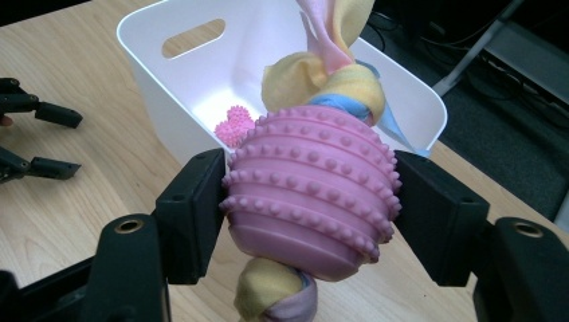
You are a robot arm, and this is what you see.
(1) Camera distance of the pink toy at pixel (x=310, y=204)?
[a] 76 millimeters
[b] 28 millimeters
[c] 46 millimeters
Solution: a
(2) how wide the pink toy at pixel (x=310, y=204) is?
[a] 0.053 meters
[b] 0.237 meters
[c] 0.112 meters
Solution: a
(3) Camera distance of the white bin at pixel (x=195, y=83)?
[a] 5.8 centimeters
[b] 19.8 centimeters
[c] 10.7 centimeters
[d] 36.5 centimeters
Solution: d
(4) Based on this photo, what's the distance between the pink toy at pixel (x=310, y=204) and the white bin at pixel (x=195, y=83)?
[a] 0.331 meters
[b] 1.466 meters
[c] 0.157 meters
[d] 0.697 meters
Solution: a
